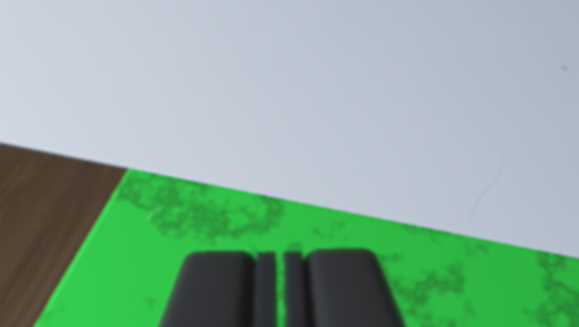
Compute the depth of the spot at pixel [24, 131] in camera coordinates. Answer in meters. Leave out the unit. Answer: 0.204
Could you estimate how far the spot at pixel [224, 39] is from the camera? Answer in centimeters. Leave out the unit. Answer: 22.5
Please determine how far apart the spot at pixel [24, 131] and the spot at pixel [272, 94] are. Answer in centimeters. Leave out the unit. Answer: 6.8
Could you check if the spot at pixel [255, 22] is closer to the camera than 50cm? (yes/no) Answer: Yes.
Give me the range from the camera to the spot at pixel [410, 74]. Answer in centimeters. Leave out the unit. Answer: 21.7
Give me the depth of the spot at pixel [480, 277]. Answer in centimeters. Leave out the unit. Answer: 17.9
